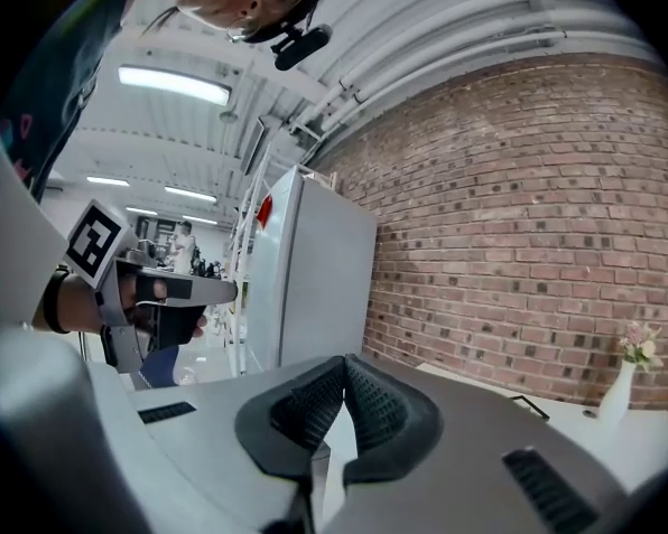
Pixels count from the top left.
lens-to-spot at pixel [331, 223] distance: 79 cm.
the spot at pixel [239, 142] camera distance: 227 cm.
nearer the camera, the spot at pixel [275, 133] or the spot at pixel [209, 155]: The spot at pixel [275, 133].
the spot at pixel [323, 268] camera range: 77 cm.
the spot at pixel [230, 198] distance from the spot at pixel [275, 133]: 328 cm.
